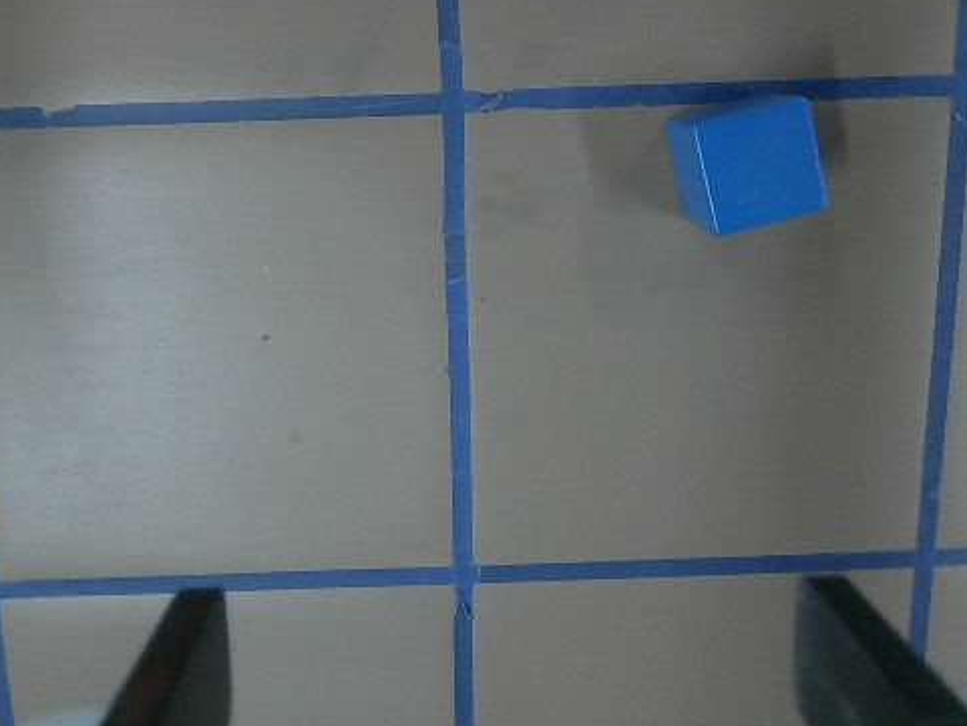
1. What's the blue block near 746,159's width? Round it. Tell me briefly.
The real width of the blue block near 746,159 is roughly 6 centimetres.
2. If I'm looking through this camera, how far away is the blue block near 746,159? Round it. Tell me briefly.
Along the camera's viewing axis, the blue block near 746,159 is 39 centimetres out.
